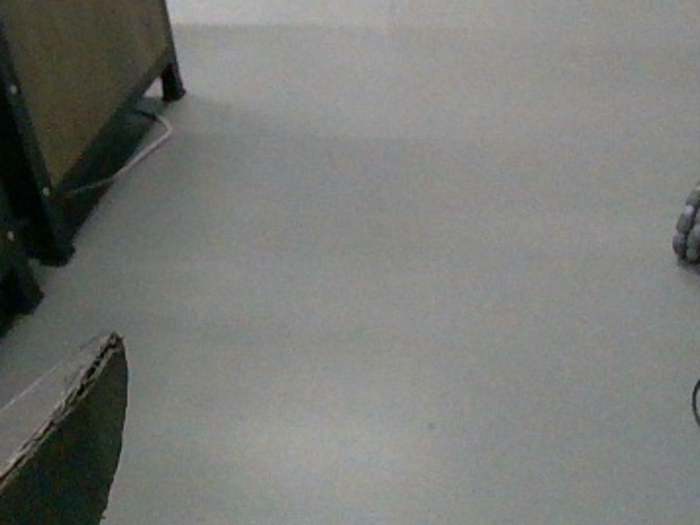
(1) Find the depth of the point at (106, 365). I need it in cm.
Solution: Approx. 9.4 cm.
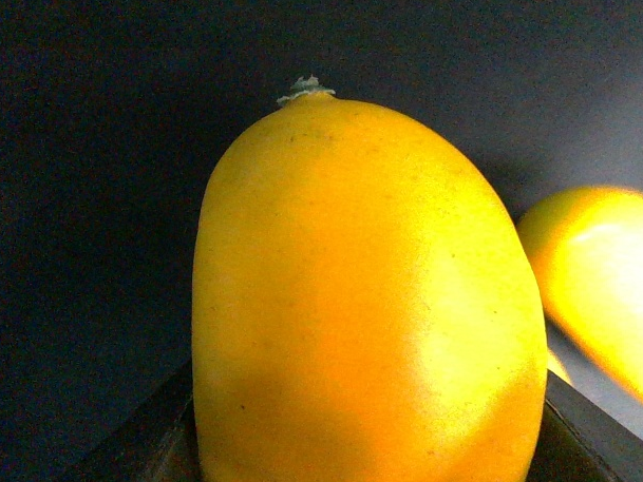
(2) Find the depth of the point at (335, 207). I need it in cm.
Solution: Approx. 6.3 cm.
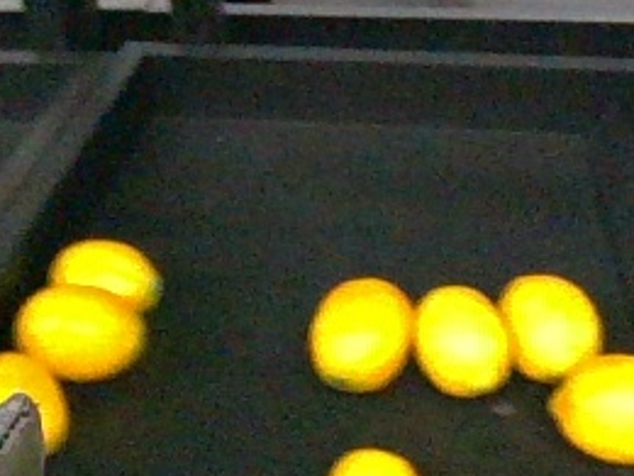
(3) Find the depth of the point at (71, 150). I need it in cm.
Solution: Approx. 82.5 cm.
